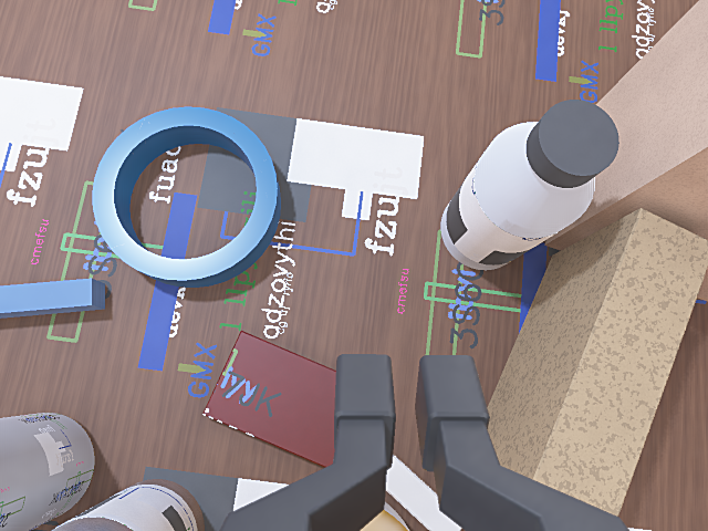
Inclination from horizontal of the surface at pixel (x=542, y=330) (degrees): 90°
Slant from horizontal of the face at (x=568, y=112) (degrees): 0°
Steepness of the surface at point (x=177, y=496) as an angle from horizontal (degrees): 90°
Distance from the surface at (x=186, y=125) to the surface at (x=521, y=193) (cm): 18.6 cm
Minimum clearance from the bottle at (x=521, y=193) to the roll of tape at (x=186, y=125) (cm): 9.5 cm
